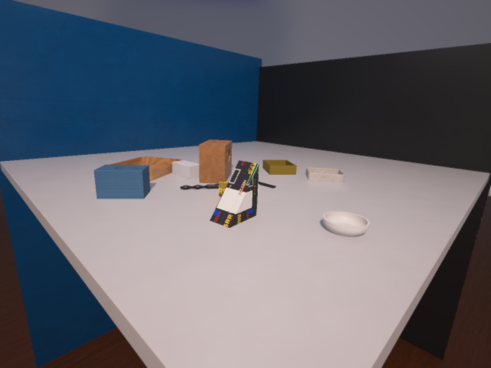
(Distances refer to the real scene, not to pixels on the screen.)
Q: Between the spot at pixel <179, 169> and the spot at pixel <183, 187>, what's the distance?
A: About 147 millimeters
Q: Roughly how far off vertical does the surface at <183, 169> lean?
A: About 1 degree
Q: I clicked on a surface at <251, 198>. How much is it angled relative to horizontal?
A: About 90 degrees
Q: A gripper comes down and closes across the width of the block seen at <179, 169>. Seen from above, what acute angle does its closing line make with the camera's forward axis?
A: About 43 degrees
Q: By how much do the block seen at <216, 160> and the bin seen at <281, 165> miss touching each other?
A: About 114 millimeters
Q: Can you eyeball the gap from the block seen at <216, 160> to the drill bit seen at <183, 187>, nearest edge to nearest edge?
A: About 31 millimeters
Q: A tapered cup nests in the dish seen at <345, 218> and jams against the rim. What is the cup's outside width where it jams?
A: About 66 millimeters
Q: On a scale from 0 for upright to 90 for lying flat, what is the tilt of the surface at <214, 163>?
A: About 0 degrees
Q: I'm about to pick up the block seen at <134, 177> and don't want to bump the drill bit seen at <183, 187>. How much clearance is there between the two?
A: About 67 millimeters
